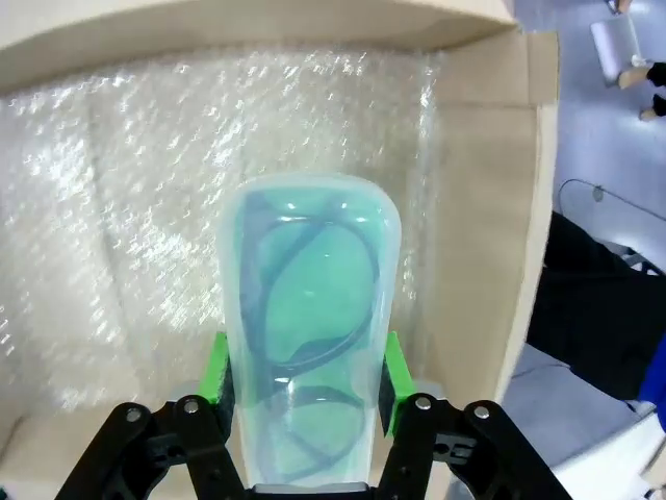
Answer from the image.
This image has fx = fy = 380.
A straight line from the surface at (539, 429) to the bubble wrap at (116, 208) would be 228.6cm long.
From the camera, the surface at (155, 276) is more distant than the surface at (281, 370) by 9.9cm.
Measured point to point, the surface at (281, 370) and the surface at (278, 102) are 15.3cm apart.
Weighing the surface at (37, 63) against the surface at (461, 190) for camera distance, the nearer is the surface at (37, 63).
